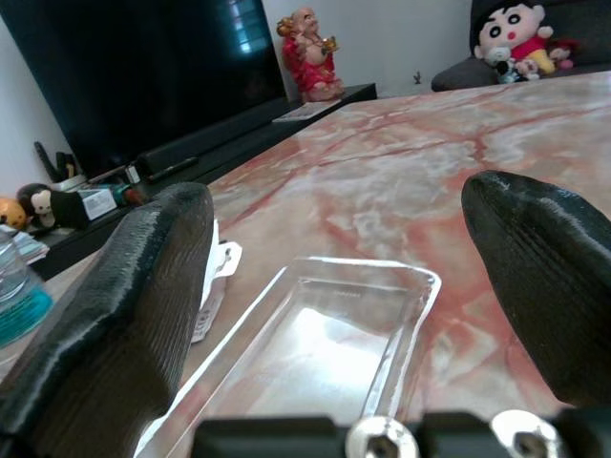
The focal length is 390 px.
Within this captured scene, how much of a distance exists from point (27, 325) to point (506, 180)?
0.889 feet

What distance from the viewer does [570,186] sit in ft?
1.017

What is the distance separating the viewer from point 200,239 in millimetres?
83

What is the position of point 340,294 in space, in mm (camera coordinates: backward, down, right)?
(-256, 48, 25)

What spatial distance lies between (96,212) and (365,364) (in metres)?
1.040

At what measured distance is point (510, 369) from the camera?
0.180 m

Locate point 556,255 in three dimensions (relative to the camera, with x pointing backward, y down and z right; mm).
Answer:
(-65, 6, 43)

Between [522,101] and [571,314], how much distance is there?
0.580 metres

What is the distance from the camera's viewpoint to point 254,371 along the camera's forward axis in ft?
0.713

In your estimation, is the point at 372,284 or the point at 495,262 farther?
the point at 372,284

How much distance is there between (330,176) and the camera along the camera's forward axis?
465 millimetres

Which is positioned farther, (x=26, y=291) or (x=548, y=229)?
(x=26, y=291)

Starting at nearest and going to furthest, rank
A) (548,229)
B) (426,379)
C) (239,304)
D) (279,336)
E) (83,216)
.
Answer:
(548,229)
(426,379)
(279,336)
(239,304)
(83,216)

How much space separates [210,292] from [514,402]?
0.187 metres

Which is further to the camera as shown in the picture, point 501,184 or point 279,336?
point 279,336

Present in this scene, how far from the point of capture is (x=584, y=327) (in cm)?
6.2

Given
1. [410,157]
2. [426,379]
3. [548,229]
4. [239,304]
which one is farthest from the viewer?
[410,157]

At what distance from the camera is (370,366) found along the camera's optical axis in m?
0.199

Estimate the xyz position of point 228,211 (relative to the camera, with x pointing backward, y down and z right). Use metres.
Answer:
(-0.453, -0.012, -0.087)

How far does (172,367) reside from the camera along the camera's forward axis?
6.9 centimetres

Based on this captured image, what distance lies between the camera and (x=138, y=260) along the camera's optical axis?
0.202 ft

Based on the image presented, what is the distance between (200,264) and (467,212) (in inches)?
2.62

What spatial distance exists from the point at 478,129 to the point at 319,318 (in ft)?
1.202
